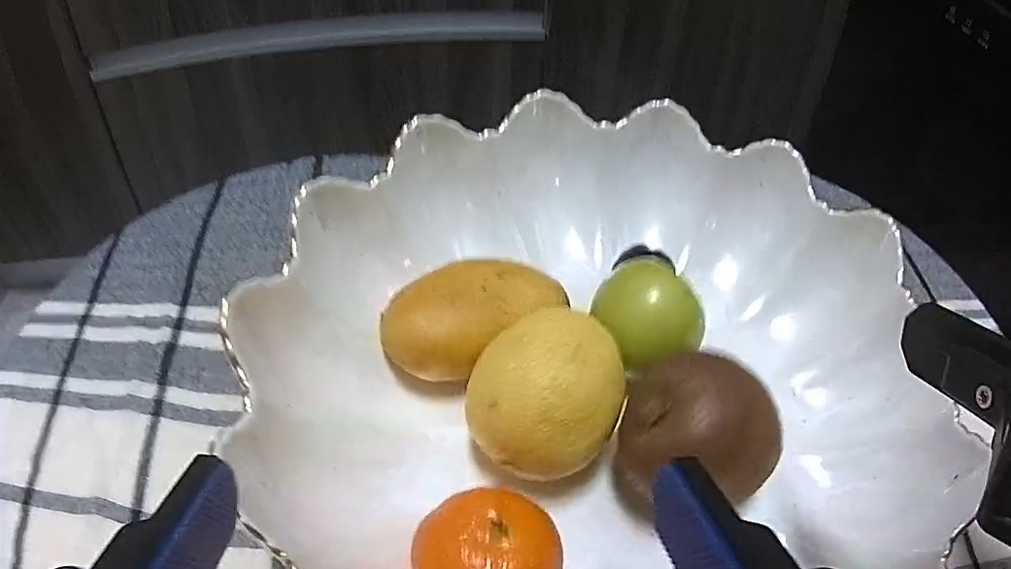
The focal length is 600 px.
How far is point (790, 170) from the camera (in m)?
0.25
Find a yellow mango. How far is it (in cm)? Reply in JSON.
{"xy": [467, 316], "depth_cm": 22.4}
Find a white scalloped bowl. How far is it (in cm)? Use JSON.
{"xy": [820, 242], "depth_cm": 23.9}
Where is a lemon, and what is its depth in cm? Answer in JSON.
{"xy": [545, 396], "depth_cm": 18.3}
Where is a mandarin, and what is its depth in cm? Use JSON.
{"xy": [486, 557], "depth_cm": 16.1}
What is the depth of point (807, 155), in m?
0.73
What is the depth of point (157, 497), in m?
0.21
